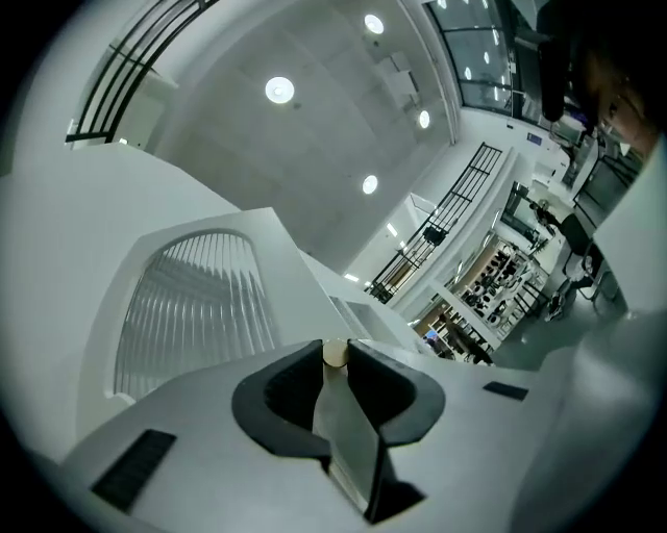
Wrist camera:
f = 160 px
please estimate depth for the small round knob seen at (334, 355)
10.4 cm.
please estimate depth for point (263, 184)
432.6 cm.
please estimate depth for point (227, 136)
291.8 cm.
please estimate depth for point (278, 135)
353.4 cm.
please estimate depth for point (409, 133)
486.4 cm.
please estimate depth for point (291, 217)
553.4 cm.
